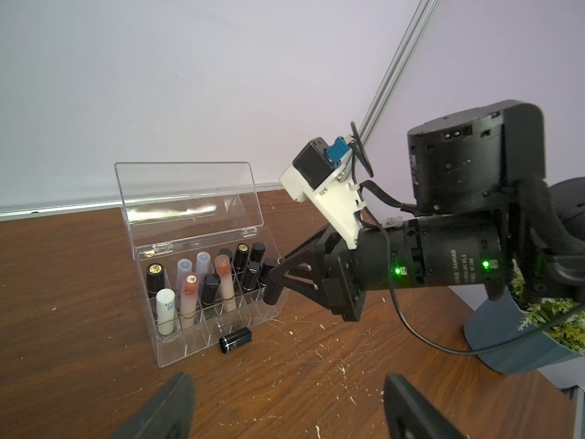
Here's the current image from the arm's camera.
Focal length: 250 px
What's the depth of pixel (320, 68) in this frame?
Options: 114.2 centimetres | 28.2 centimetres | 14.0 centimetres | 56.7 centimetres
56.7 centimetres

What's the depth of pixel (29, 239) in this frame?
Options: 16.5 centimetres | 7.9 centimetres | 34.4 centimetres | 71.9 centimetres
34.4 centimetres

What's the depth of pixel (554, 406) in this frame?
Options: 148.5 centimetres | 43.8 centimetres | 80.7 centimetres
43.8 centimetres

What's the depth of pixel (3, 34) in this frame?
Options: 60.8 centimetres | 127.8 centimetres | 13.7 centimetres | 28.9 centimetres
28.9 centimetres

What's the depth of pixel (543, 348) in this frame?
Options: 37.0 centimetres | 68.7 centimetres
37.0 centimetres

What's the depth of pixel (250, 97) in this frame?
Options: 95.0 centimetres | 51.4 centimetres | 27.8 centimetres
51.4 centimetres

